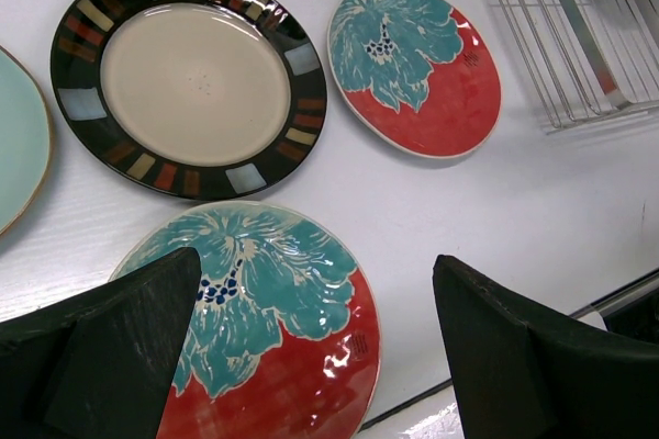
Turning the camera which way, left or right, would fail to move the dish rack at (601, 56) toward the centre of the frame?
left
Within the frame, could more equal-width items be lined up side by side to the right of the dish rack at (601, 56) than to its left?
no
